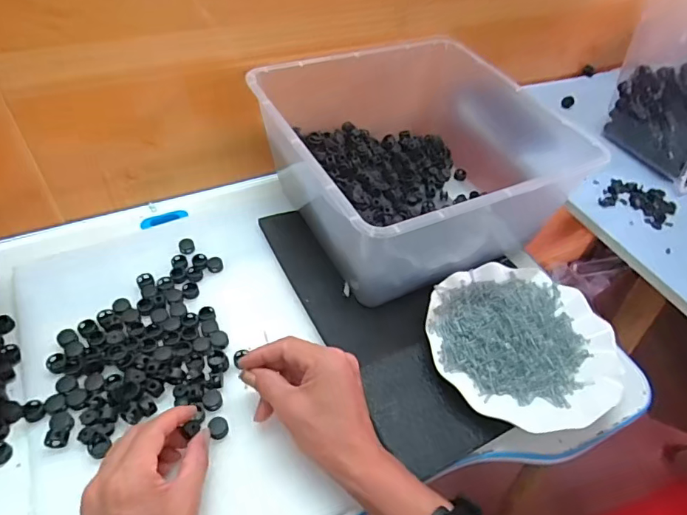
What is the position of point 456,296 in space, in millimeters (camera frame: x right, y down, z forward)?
(116, 41, 494)

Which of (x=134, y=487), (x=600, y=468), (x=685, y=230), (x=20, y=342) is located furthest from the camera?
(x=600, y=468)

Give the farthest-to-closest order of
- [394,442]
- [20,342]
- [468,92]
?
1. [468,92]
2. [20,342]
3. [394,442]

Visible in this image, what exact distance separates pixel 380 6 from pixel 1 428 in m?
0.583

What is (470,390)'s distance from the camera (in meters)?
0.432

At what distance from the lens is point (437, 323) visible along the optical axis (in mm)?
472

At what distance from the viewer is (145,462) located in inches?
13.29

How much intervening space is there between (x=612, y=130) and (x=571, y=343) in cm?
36.2

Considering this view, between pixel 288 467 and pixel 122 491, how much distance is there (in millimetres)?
136

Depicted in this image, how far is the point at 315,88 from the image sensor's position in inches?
23.67

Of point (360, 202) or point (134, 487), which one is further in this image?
point (360, 202)

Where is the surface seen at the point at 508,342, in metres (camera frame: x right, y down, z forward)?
(0.158, 0.081, 0.458)

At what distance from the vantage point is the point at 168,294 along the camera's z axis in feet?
1.655

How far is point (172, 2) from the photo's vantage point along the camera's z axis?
0.473 metres

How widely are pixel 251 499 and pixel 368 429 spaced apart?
0.113 meters

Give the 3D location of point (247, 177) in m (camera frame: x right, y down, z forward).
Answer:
(-0.127, -0.106, 0.640)

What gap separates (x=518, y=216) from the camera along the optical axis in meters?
0.581

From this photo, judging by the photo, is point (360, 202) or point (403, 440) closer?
point (403, 440)

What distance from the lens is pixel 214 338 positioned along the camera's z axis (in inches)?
18.78

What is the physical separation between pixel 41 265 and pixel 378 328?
0.373 meters

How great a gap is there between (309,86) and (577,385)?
448 mm

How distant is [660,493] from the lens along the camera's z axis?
98.1 centimetres

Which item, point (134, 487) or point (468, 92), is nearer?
point (134, 487)
